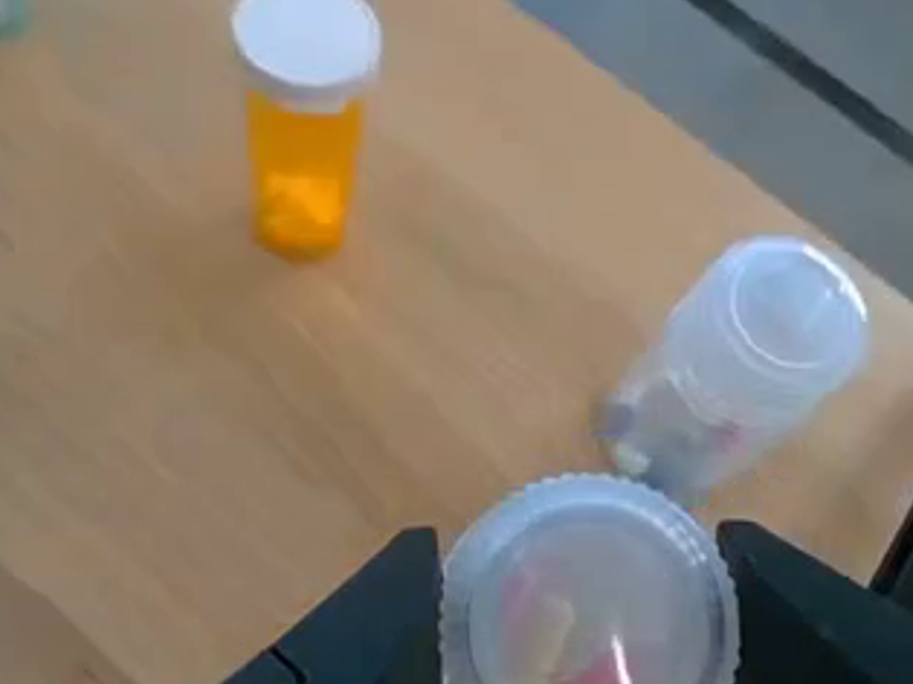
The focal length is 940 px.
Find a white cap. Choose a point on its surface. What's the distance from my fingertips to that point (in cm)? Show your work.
Where the fingertips would meet: pixel (588, 566), depth ≈ 10.9 cm
White cap: pixel (308, 27), depth ≈ 16.5 cm
Forward = object depth − fingertip depth = 16.5 − 10.9 = 5.6 cm
Right of the fingertips ≈ -4.4 cm
Down from the fingertips ≈ -8.5 cm
Straight-line distance = √(forward² + right² + down²) = √(5.6² + (-4.4)² + (-8.5)²) = 11.1 cm
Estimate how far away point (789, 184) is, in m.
1.506
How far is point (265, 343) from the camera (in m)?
0.206
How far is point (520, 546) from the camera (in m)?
0.097
